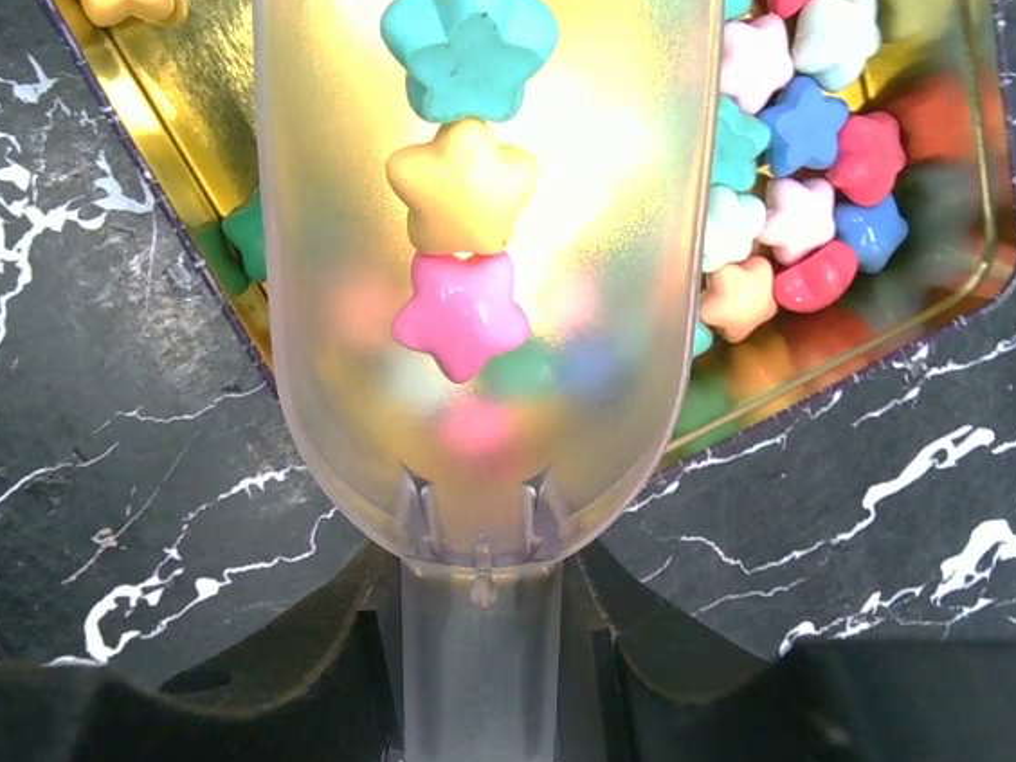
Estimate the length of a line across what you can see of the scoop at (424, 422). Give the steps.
Physical size ≈ 5.6 cm
Endpoints: (287, 422), (672, 422)
Apparent size = 672 − 287 = 385 px
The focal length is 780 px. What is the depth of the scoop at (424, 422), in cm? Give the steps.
Depth = focal length × physical size / apparent size = 780 × 5.6 / 385 = 11.3 cm
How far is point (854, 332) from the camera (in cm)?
21.1
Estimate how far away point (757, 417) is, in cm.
20.2
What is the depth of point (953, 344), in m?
0.256
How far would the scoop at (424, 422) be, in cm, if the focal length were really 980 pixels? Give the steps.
Depth = focal length × physical size / apparent size = 980 × 5.6 / 385 = 14.3 cm
